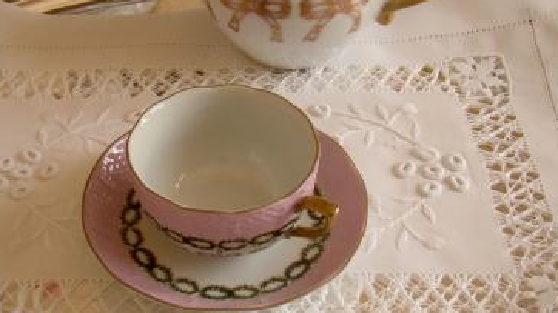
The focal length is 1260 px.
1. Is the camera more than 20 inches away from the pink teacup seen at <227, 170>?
Yes.
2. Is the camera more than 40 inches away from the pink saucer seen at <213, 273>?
No.
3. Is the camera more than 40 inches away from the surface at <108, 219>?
No.
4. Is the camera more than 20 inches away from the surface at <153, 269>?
Yes.
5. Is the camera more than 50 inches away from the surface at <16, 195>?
No.
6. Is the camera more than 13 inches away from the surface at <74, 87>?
Yes.
